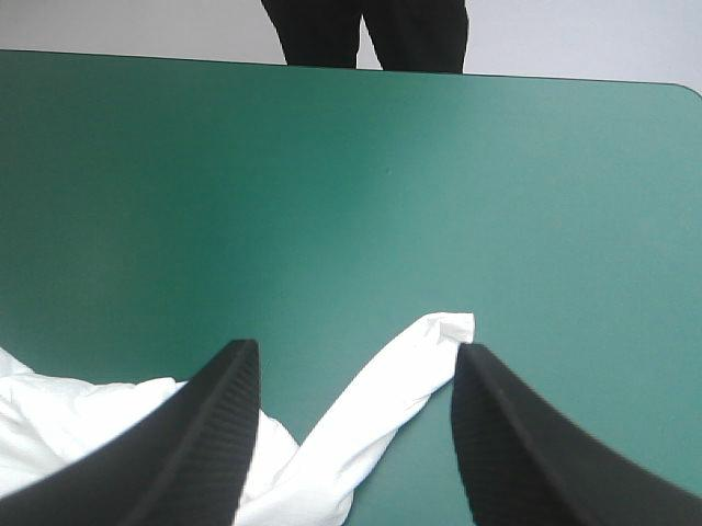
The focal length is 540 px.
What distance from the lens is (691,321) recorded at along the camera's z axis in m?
0.423

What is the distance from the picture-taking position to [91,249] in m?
0.491

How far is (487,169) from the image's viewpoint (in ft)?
1.681

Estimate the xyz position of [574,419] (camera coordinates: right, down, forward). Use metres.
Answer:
(0.160, 0.130, 0.390)

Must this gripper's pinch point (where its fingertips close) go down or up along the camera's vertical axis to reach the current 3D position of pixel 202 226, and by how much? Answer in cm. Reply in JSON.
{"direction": "up", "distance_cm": 4.2}

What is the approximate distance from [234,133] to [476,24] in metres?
1.368

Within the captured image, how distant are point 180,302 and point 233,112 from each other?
0.221 meters

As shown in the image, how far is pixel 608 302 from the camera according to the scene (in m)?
0.435

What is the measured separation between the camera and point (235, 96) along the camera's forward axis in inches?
23.01

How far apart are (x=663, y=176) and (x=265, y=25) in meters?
1.558

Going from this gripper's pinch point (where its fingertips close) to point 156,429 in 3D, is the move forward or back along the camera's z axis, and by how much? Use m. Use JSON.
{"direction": "back", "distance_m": 0.040}

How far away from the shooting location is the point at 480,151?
524mm

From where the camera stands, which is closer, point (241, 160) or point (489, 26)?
point (241, 160)

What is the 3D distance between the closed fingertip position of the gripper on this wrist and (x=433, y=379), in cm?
29.6

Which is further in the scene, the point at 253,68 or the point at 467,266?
the point at 253,68

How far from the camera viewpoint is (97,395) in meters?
0.417

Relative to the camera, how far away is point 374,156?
53.0 centimetres

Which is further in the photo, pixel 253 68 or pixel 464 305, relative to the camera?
pixel 253 68

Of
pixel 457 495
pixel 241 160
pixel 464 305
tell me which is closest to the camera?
pixel 457 495

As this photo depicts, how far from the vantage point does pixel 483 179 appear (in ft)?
1.662

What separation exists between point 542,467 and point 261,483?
34.4 cm

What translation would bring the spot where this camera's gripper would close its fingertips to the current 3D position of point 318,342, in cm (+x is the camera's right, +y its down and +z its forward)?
(-2.6, 5.2, 30.9)

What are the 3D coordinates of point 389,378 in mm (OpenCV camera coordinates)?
(30, 105, 402)

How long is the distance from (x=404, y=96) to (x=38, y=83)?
40.8cm

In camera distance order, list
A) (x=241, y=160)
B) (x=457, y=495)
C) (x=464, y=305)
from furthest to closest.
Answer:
(x=241, y=160) → (x=464, y=305) → (x=457, y=495)

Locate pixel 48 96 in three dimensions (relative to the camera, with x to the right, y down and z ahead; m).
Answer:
(-0.331, -0.155, 0.601)

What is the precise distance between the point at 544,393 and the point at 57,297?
403 millimetres
